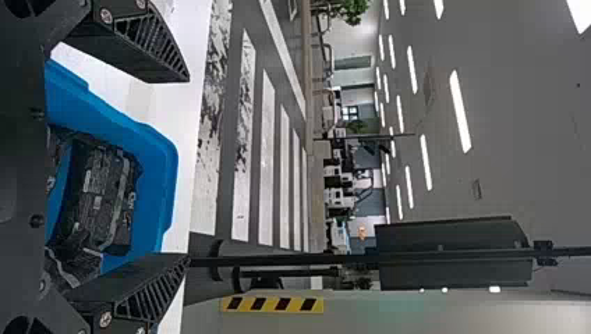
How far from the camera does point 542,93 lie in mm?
2582

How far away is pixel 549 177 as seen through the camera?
8.419 ft

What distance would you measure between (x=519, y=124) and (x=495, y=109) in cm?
52.2

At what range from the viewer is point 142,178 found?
41.4 centimetres

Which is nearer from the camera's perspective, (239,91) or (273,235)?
(239,91)

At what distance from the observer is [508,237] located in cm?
148.6

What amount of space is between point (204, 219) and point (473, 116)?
3.776 metres

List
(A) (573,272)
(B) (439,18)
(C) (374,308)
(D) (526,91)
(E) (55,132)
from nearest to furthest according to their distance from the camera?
(E) (55,132) < (C) (374,308) < (A) (573,272) < (D) (526,91) < (B) (439,18)

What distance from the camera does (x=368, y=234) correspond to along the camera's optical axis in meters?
9.845

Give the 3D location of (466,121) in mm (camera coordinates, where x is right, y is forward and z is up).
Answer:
(2390, 4335, 633)

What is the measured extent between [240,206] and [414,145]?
640.9cm

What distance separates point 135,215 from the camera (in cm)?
40.0

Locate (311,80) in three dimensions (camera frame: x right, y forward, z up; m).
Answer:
(0.285, 7.661, 2.172)

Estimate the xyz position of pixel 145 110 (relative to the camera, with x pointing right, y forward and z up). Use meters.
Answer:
(-0.253, 0.493, 0.090)

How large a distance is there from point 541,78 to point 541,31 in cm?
39.1

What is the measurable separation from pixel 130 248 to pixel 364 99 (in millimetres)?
9302

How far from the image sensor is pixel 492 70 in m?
3.457

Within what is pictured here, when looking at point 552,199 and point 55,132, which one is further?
point 552,199

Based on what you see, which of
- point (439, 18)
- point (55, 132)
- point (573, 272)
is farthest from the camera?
point (439, 18)

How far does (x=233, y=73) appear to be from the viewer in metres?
2.905

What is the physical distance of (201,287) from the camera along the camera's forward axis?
2057mm

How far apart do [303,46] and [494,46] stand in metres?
5.051

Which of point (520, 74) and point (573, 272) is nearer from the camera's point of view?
point (573, 272)
